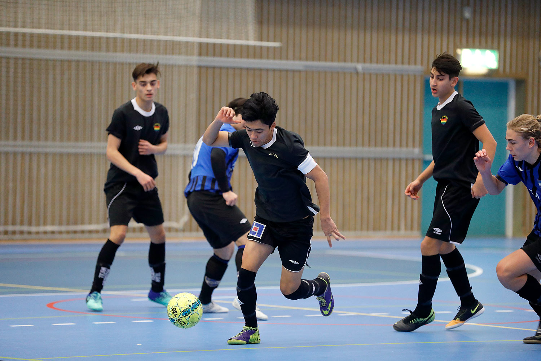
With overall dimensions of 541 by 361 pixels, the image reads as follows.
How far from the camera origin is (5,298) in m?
11.5

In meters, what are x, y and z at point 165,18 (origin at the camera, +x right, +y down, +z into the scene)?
(-1.84, -2.82, 22.31)

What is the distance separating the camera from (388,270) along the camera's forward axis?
16.4m

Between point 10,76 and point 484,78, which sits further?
point 484,78

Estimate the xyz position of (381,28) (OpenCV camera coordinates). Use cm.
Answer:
(230, -315, 2650)

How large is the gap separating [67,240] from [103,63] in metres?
3.26

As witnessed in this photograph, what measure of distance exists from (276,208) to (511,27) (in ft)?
66.4

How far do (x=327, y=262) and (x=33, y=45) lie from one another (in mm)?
7805

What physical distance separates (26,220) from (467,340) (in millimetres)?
15415

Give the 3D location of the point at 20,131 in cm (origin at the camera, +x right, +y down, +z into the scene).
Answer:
(-448, -88, 2289)

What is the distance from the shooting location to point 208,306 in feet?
34.4

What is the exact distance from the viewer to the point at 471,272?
1598 cm

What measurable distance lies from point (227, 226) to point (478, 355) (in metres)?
3.11

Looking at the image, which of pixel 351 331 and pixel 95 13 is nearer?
pixel 351 331

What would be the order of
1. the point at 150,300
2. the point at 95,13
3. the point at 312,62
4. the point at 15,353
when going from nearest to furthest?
the point at 15,353 → the point at 150,300 → the point at 95,13 → the point at 312,62

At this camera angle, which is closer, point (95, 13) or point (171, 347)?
point (171, 347)

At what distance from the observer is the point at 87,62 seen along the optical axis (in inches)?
909

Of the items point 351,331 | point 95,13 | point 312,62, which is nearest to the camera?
point 351,331

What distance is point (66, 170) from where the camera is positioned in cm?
2322

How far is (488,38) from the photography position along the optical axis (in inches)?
1076

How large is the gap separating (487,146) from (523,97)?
1949 centimetres

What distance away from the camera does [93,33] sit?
21.4 metres

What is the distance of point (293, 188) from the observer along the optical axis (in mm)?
8203
